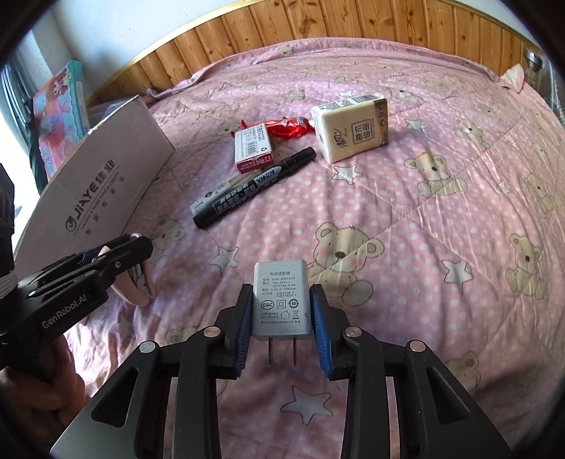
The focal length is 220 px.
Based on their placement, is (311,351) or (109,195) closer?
(311,351)

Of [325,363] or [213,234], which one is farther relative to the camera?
[213,234]

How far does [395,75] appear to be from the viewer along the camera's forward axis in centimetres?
29.4

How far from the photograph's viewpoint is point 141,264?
15.7cm

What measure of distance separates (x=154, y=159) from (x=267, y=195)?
212 millimetres

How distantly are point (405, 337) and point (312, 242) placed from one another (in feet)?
0.309

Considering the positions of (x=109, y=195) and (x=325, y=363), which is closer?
(x=325, y=363)

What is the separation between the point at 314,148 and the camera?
0.218 metres

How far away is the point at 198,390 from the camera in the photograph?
4.7 cm

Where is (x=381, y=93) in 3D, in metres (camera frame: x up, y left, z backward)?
(0.217, -0.156, -0.257)

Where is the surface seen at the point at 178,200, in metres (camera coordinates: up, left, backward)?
(0.039, 0.117, -0.233)

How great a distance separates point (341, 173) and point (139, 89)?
2.929ft

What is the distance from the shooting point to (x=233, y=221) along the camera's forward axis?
0.625 feet

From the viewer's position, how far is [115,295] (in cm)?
18.4

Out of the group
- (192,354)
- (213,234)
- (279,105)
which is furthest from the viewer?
(279,105)

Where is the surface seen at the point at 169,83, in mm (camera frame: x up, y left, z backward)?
(542, 398, -571)

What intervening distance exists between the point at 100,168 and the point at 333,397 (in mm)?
325

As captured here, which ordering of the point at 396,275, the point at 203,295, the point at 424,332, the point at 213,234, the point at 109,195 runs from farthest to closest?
1. the point at 109,195
2. the point at 213,234
3. the point at 203,295
4. the point at 396,275
5. the point at 424,332

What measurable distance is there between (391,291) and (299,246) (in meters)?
0.073

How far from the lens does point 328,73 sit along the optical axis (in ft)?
1.139

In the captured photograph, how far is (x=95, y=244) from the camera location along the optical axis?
19.8cm

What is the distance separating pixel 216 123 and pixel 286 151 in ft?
0.582

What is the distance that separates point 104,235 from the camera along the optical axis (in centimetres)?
21.2
